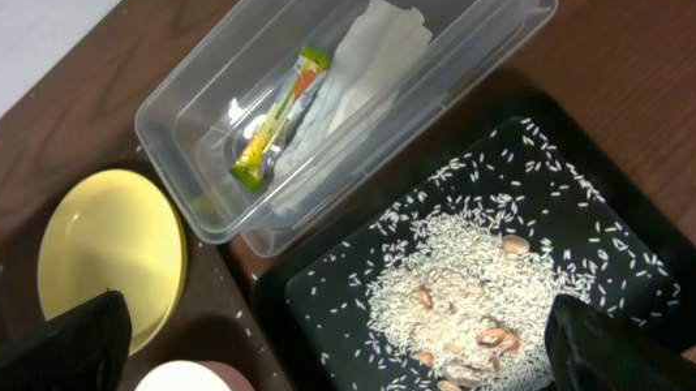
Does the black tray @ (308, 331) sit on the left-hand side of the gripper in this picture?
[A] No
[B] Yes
[B] Yes
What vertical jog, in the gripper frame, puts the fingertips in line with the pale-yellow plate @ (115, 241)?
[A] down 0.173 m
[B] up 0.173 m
[A] down 0.173 m
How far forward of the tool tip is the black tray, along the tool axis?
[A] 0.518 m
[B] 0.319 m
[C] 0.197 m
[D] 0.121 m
[C] 0.197 m
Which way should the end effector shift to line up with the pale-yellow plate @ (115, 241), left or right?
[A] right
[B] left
[B] left
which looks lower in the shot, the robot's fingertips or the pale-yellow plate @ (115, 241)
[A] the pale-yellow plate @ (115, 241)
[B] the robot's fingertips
[B] the robot's fingertips
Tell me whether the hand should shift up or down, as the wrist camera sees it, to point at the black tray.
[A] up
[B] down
[B] down
